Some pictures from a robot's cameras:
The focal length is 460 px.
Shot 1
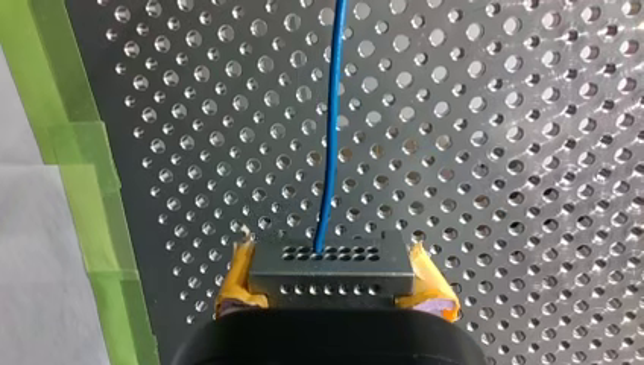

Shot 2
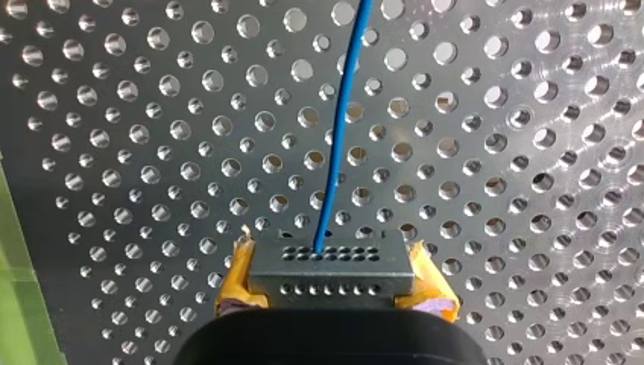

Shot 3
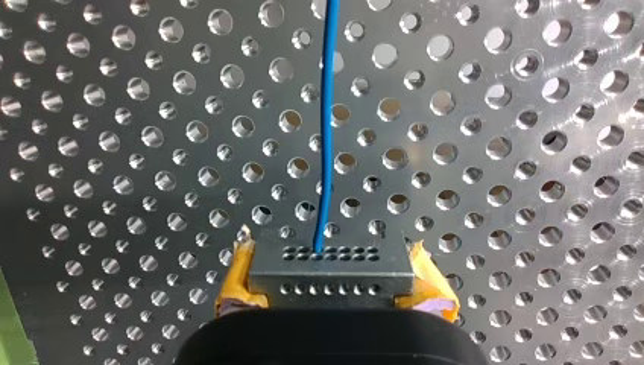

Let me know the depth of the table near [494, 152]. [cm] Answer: ~18.1 centimetres
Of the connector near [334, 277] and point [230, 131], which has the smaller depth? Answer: The connector near [334, 277]
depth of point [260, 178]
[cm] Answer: ~19.7 centimetres
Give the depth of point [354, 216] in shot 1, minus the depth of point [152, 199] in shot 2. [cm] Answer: 7.5 centimetres
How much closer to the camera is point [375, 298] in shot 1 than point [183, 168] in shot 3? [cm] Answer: 8.4 centimetres
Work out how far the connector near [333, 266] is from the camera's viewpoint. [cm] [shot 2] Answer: ~11.4 centimetres
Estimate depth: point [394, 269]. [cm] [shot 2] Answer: ~11.2 centimetres
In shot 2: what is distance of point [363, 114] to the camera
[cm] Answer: ~20.1 centimetres
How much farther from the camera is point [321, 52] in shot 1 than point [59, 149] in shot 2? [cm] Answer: 4.5 centimetres
